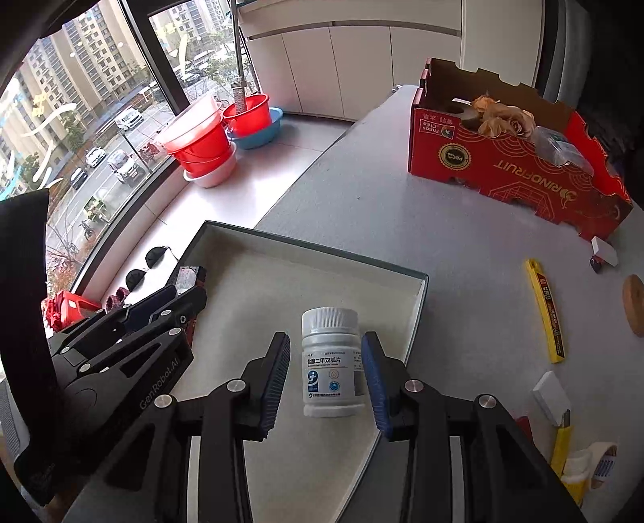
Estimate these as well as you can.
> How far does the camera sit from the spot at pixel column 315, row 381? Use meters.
0.128 meters
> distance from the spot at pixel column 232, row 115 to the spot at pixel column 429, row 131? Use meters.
1.367 meters
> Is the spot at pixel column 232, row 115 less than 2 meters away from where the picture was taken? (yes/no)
yes
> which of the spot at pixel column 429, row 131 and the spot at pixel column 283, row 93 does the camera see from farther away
the spot at pixel column 283, row 93
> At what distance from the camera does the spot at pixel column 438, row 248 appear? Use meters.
0.208 meters
